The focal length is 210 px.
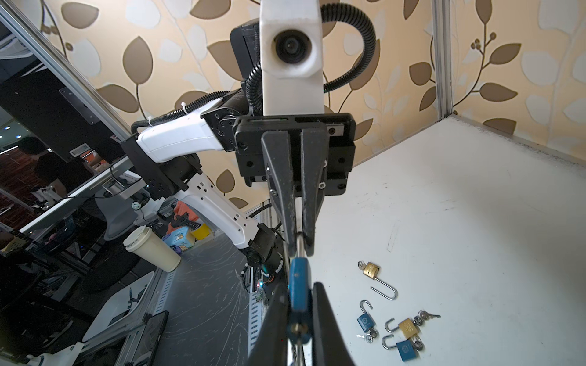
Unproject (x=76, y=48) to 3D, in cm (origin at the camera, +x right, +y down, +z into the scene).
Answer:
(-59.1, -31.9, 53.9)

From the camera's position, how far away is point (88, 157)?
70.1cm

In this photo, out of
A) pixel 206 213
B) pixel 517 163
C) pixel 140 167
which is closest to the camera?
pixel 140 167

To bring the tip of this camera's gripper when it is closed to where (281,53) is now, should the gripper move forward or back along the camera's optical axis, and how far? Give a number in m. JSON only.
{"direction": "forward", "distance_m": 0.025}

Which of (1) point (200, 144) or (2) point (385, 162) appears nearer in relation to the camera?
(1) point (200, 144)

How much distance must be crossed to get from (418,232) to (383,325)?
215 mm

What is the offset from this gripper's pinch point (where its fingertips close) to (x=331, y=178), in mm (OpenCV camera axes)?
(29, -50, 91)

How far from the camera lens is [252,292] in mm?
576

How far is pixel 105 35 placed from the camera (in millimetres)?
536

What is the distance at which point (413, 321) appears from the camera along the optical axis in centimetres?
38.5

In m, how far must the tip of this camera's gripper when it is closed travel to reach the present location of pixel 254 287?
0.558

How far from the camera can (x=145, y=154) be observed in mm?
354

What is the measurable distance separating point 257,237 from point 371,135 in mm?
574

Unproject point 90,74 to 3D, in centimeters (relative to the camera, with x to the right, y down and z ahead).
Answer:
(-58.6, -26.8, 57.1)

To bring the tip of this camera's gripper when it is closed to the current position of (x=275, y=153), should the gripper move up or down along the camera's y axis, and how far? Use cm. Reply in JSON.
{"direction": "up", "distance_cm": 6.6}

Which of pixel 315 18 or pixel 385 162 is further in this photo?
pixel 385 162

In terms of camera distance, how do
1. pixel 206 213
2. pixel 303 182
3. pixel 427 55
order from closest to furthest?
pixel 303 182, pixel 206 213, pixel 427 55

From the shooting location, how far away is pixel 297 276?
0.304 feet

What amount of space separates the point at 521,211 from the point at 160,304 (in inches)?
41.36

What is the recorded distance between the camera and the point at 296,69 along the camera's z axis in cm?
12.6

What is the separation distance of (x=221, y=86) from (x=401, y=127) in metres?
0.679

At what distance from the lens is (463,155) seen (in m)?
0.605

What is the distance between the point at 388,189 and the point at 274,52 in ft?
1.967

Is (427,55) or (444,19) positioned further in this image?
(427,55)

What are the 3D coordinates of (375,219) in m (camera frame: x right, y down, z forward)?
(0.210, 0.110, 0.579)

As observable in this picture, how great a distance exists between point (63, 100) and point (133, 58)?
0.304 metres

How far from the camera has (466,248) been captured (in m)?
0.430
